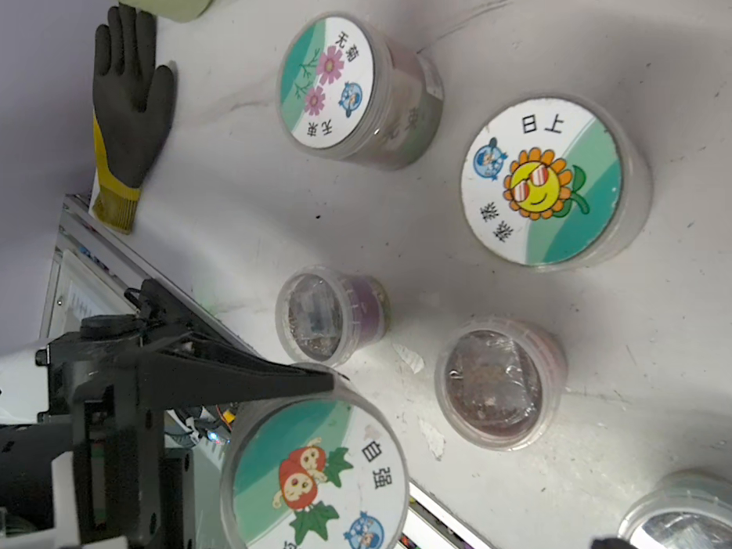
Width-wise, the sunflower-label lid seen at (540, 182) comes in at 7.4 centimetres.
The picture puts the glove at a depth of 57.0 centimetres.
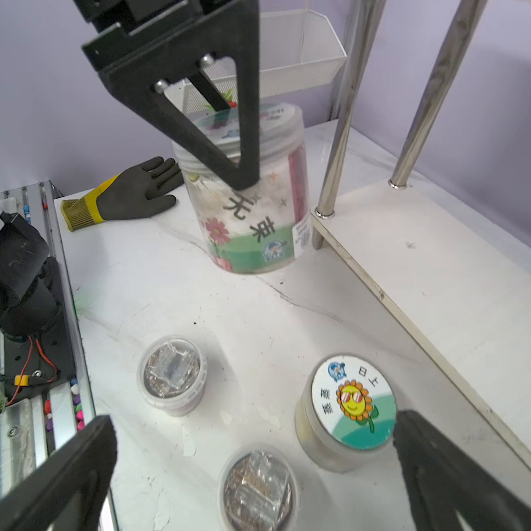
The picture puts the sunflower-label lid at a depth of 26.7 centimetres.
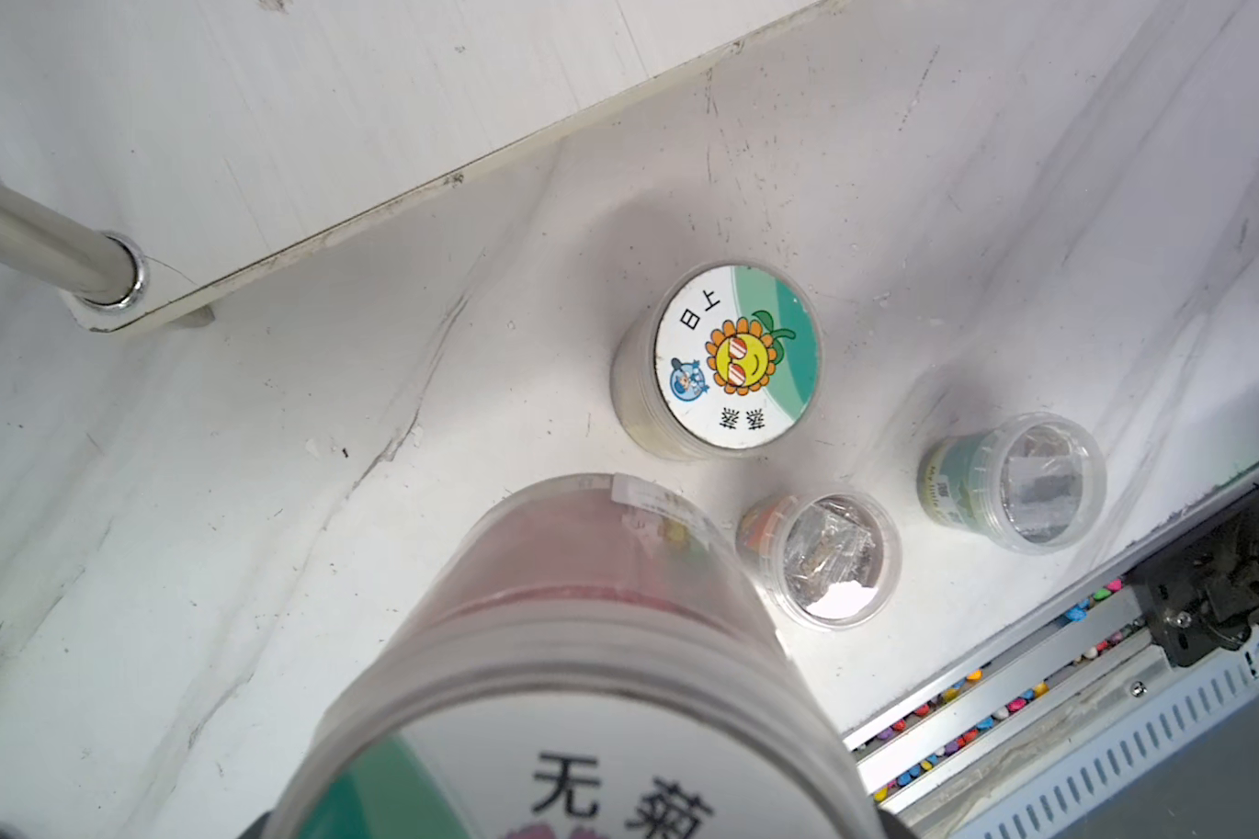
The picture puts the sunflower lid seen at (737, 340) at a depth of 27.3 centimetres.
